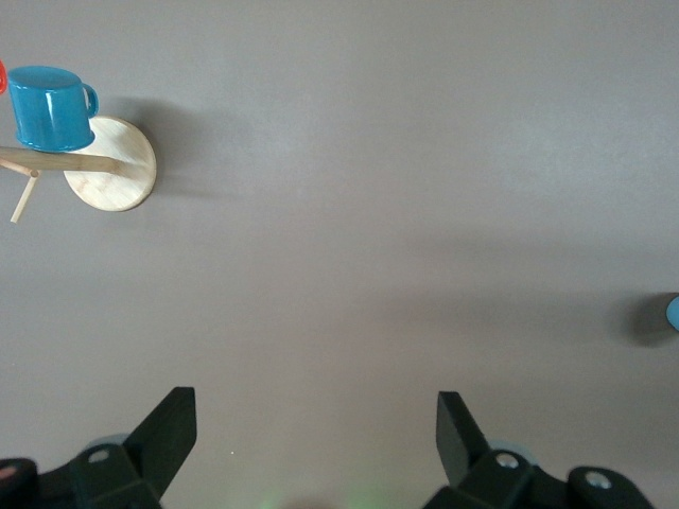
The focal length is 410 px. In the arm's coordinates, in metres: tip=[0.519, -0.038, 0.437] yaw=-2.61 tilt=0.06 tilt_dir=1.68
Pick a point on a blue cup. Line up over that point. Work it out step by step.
Blue cup: pixel (55, 105)
Spot straight below the gripper: (343, 258)
Offset right in the picture ~ -0.292 m
Offset up in the picture ~ 0.188 m
Picture right, in the arm's axes = (cos(yaw), sin(yaw)) = (cos(-2.61), sin(-2.61)) = (-0.862, -0.507)
Picture up, in the arm's axes = (-sin(yaw), cos(yaw)) = (0.507, -0.862)
Move = offset right * picture right + offset up * picture up = -0.292 * (-0.862, -0.507) + 0.188 * (0.507, -0.862) = (0.347, -0.014) m
New position = tip + move = (0.519, -0.038) + (0.347, -0.014) = (0.866, -0.052) m
Distance to move = sqrt(0.347**2 + (-0.014)**2) = 0.347 m
Already lined up (within 0.02 m)? 0.347 >= 0.02, so no
